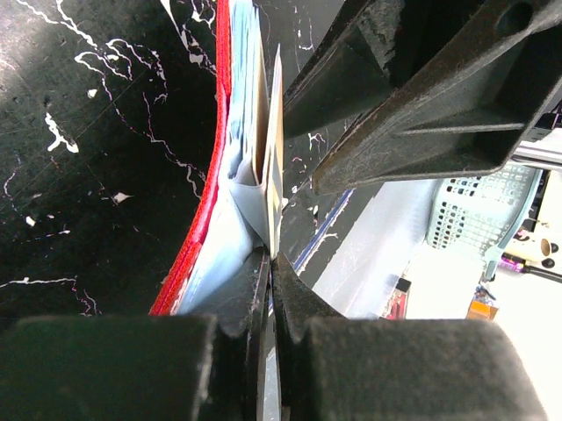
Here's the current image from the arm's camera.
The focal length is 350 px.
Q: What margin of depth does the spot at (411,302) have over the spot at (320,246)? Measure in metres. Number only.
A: 0.494
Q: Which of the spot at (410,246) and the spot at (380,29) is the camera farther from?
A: spot at (410,246)
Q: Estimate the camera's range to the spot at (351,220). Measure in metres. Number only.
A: 0.382
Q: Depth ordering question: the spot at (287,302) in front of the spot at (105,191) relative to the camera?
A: yes
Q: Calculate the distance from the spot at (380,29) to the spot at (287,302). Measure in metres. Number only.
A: 0.121
